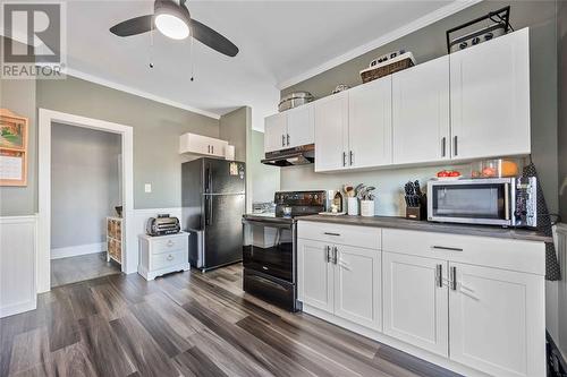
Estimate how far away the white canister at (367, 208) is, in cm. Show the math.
Endpoints: (367, 199), (367, 216)
Physical size ≈ 16.9 cm
Apparent size = 216 − 199 = 17 px
Focal length ≈ 220 px
Distance = focal length × physical size / apparent size = 220 × 16.9 / 17 = 218.7 cm
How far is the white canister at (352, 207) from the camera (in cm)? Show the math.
Endpoints: (353, 196), (353, 215)
Physical size ≈ 19.9 cm
Apparent size = 215 − 196 = 19 px
Distance = focal length × physical size / apparent size = 220 × 19.9 / 19 = 230.4 cm
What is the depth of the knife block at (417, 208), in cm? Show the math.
Endpoints: (422, 195), (422, 220)
Physical size ≈ 21.2 cm
Apparent size = 220 − 195 = 25 px
Distance = focal length × physical size / apparent size = 220 × 21.2 / 25 = 186.6 cm
